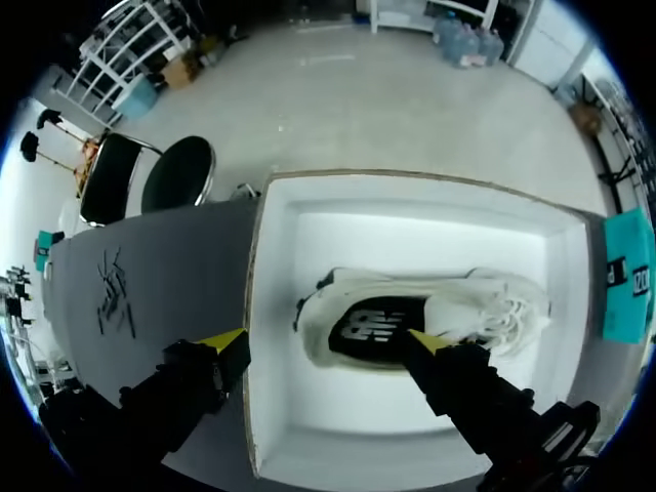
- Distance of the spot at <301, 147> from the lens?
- approx. 1.116 meters
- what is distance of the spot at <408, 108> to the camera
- approx. 1.080 meters
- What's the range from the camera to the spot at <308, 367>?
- approx. 0.229 meters
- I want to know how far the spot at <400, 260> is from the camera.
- approx. 0.235 meters
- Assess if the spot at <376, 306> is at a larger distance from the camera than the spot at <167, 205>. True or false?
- false
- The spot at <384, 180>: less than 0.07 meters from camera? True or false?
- false
